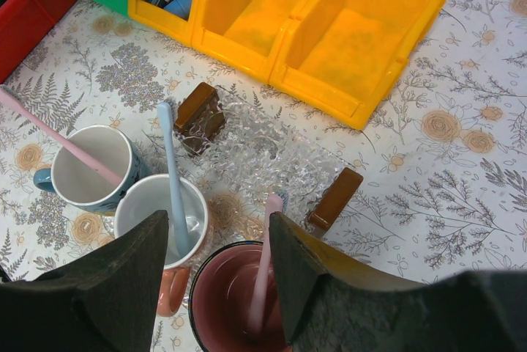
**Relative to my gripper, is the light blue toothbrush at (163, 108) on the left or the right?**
From what I can see, left.

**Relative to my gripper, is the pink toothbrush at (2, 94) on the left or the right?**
From what I can see, left.

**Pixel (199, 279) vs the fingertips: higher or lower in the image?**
In the image, pixel (199, 279) appears lower than the fingertips.

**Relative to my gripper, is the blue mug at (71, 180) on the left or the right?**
From what I can see, left.

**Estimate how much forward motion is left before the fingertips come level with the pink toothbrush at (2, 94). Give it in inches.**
5.6 in more.

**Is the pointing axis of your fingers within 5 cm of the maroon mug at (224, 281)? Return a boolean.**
false

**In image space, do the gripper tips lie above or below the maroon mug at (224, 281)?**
In the photo, the gripper tips are above the maroon mug at (224, 281).

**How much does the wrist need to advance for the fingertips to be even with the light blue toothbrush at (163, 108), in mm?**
I'd say 101 mm.

